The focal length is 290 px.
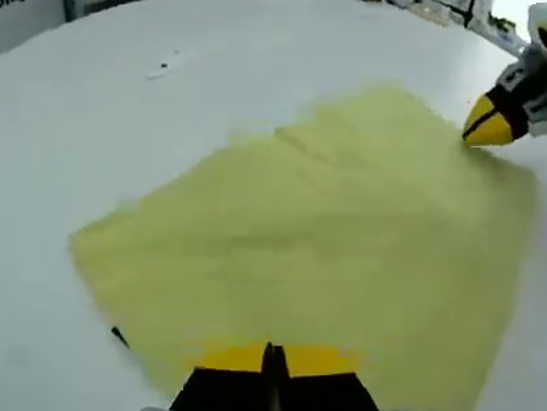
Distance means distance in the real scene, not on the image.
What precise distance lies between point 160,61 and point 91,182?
21.7 centimetres

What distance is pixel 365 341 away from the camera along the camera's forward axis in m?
0.131

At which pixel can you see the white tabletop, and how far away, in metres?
(106, 91), 0.264 metres

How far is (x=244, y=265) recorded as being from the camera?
0.150 metres

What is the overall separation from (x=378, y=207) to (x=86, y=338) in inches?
7.60

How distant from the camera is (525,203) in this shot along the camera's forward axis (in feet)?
0.732

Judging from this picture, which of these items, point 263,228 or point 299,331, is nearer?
point 299,331

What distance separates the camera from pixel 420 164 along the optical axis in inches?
8.98

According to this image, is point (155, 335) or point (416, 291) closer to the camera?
point (155, 335)

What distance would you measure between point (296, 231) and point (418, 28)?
915 mm

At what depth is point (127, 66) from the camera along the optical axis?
1.007 ft

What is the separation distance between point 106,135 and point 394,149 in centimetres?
24.6

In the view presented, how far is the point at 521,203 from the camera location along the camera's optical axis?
22.2 cm

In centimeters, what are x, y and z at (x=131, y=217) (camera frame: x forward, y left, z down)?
(16.2, 8.5, 0.7)

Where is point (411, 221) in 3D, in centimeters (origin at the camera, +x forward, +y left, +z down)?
(18.7, -9.5, 1.1)

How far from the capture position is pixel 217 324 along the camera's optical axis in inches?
5.04

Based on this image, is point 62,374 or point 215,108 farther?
point 215,108

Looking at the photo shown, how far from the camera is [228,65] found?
0.317 meters
